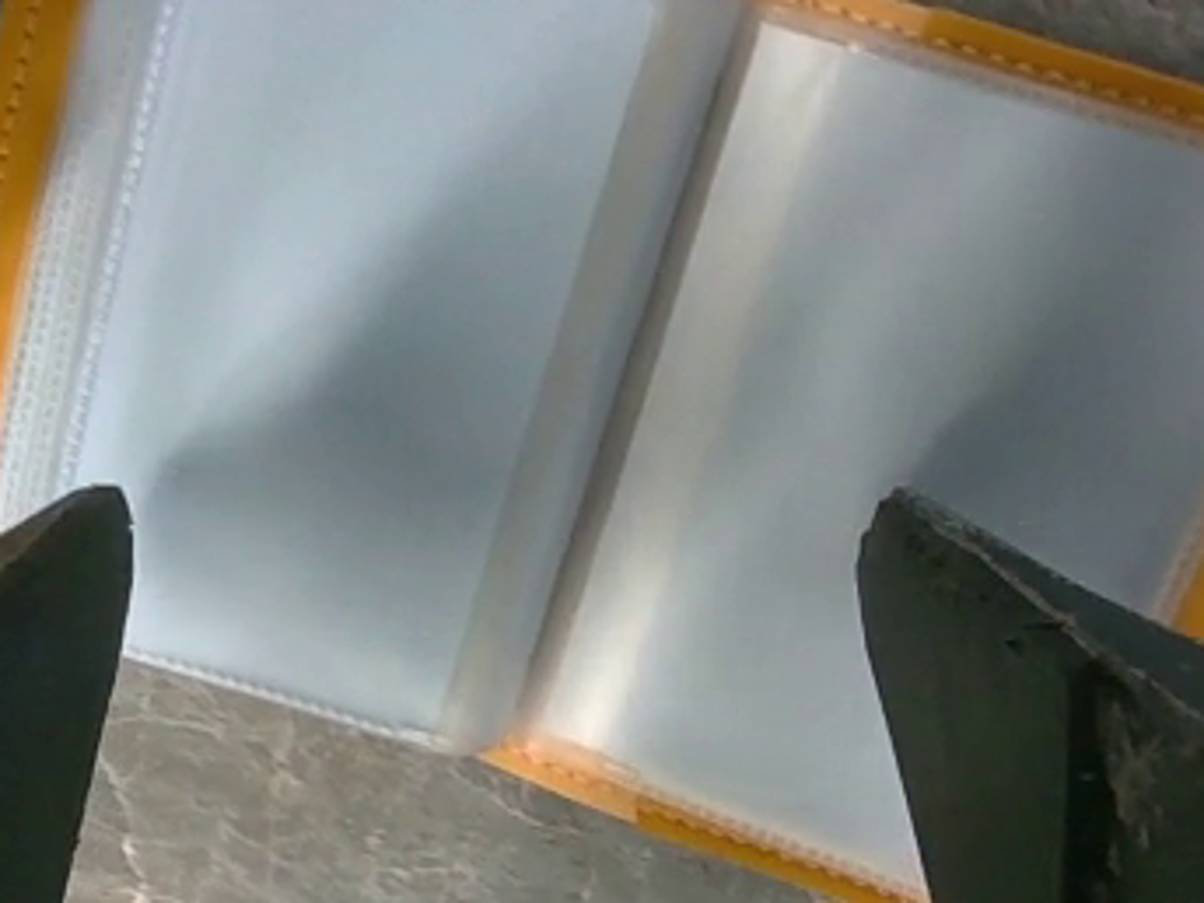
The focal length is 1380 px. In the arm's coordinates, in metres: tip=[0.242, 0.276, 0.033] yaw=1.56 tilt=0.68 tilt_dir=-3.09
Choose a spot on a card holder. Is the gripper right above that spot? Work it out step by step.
Card holder: pixel (502, 267)
Going straight down, the gripper lands at: (493, 496)
Gap right in the image ≈ 0.001 m
Gap up in the image ≈ 0.027 m
Image right, in the arm's axes = (cos(yaw), sin(yaw)) = (cos(1.56), sin(1.56)) = (0.011, 1.000)
Image up, in the arm's axes = (-sin(yaw), cos(yaw)) = (-1.000, 0.011)
Move = gap right * image right + gap up * image up = 0.001 * (0.011, 1.000) + 0.027 * (-1.000, 0.011) = (-0.027, 0.001) m
Target = tip + move = (0.242, 0.276) + (-0.027, 0.001) = (0.215, 0.277) m
Distance to move = sqrt((-0.027)^2 + 0.001^2) = 0.027 m
Lined up (within 0.02 m)? 0.027 >= 0.02, so no
